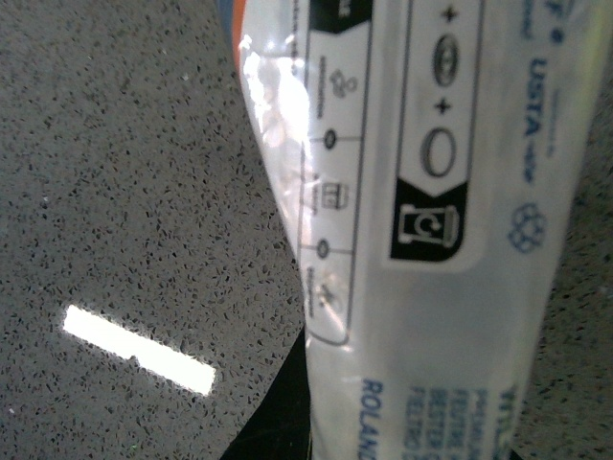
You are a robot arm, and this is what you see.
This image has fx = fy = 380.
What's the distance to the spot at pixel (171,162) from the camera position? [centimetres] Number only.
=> 17.3
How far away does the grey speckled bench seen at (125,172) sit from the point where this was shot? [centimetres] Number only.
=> 18.0
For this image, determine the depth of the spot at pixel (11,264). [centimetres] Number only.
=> 19.9
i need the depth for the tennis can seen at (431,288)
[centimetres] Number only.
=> 6.1
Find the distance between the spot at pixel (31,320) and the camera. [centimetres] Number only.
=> 19.5
